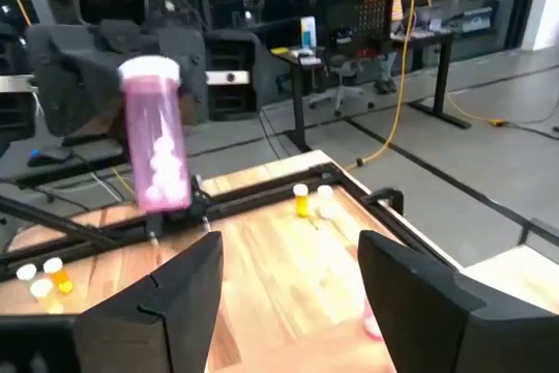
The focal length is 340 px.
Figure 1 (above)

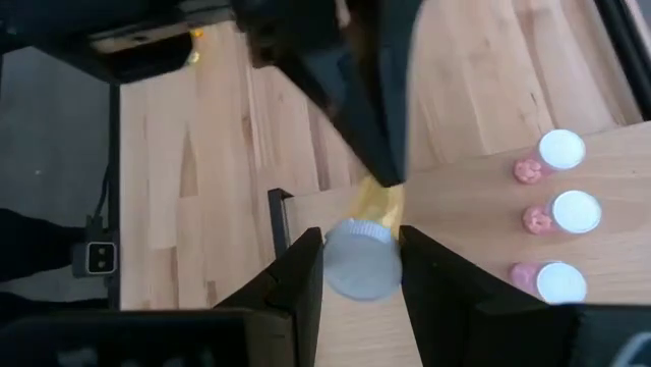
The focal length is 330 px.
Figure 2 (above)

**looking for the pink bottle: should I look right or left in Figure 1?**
left

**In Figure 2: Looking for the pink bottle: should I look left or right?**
right

